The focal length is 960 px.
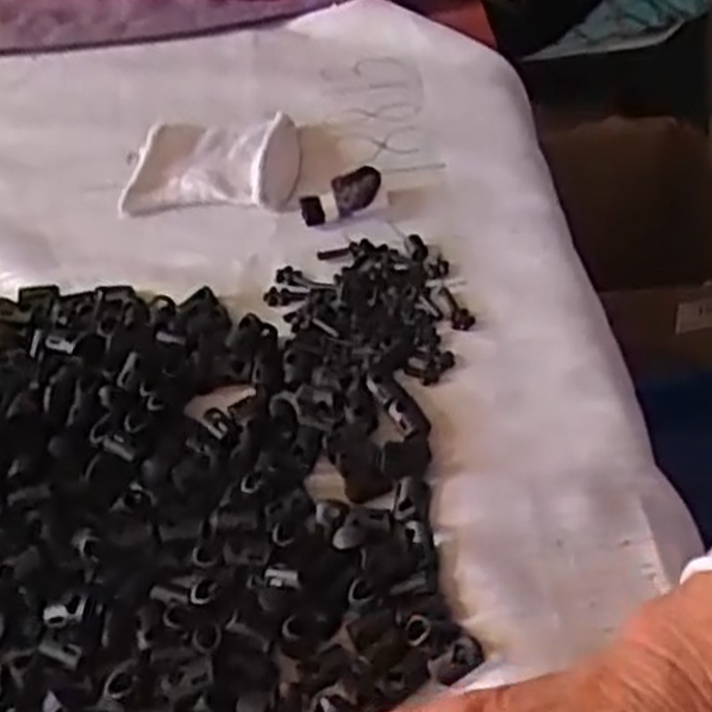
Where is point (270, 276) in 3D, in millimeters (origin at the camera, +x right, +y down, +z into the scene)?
(-43, -41, 502)

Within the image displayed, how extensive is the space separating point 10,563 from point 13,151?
0.305 metres

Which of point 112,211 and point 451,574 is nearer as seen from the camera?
point 451,574

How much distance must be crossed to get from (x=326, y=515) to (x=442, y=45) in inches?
12.77

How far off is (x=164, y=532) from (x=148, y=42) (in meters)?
0.383

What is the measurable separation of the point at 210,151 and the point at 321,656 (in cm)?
31.8

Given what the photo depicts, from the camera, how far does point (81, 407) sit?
43.9cm

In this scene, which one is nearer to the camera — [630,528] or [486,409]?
[630,528]

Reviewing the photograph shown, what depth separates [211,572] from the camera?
38.5 cm

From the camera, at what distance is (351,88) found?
0.590 m

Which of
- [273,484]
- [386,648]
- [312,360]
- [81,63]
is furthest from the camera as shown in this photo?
[81,63]

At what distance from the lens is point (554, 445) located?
407 mm

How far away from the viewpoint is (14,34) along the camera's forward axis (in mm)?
671

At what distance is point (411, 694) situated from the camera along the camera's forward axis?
0.350 meters

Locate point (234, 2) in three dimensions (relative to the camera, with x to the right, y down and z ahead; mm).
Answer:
(-82, -240, 666)

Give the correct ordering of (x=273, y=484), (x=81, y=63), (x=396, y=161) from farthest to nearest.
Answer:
(x=81, y=63) → (x=396, y=161) → (x=273, y=484)

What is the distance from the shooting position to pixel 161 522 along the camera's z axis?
40.3 centimetres

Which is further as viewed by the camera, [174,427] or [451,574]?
[174,427]

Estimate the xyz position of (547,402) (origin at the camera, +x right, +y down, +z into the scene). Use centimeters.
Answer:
(8.5, 2.1, 42.3)

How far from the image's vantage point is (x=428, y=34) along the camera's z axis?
0.592m

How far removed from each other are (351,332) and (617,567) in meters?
0.168

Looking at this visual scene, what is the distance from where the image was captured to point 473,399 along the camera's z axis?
0.431m

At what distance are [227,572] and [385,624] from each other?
6.7cm
